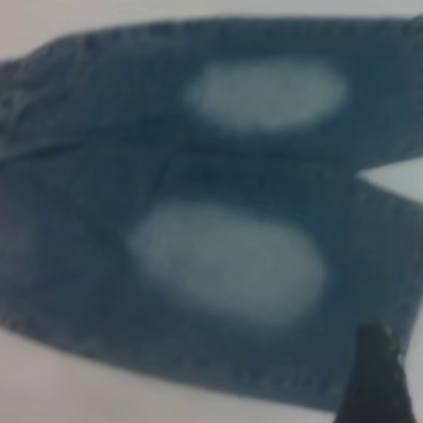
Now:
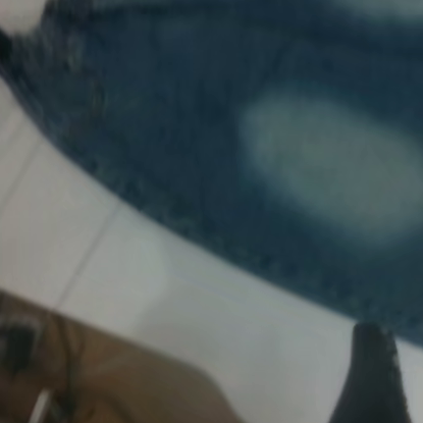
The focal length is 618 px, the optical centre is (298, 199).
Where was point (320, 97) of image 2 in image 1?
[205, 203]
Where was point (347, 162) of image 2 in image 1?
[237, 256]
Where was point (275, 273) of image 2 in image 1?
[181, 371]
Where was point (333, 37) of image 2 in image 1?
[210, 151]
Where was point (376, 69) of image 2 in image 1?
[252, 173]
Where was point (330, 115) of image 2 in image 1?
[216, 217]
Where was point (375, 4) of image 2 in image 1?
[243, 120]
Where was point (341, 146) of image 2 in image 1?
[230, 243]
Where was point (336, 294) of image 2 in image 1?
[243, 379]
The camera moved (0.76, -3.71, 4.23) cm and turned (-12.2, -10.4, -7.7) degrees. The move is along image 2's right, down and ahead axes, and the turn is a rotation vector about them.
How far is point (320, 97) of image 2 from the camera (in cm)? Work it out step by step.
Same point in image 1: (205, 203)
Lens distortion: small
With the camera's turn undone = (205, 203) rotated by (12.2, 10.4, 7.7) degrees = (326, 65)
Parallax in y = 65 − 97 = -32 px
Pixels from centre = 65 − 199 = -134 px
Depth = (focal length × move down − pixels from centre × move ahead) ÷ parallax = (618 × (-3.71) − (-134) × 4.23) ÷ (-32) = (-2292.78 − (-566.82)) ÷ (-32) = -1725.96 ÷ (-32) = 53.9 cm
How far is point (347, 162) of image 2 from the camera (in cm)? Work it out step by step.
Same point in image 1: (237, 256)
Lens distortion: small
With the camera's turn undone = (237, 256) rotated by (12.2, 10.4, 7.7) degrees = (351, 123)
Parallax in y = 123 − 162 = -39 px
Pixels from centre = 123 − 199 = -76 px
Depth = (focal length × move down − pixels from centre × move ahead) ÷ parallax = (618 × (-3.71) − (-76) × 4.23) ÷ (-39) = (-2292.78 − (-321.48)) ÷ (-39) = -1971.3 ÷ (-39) = 50.5 cm
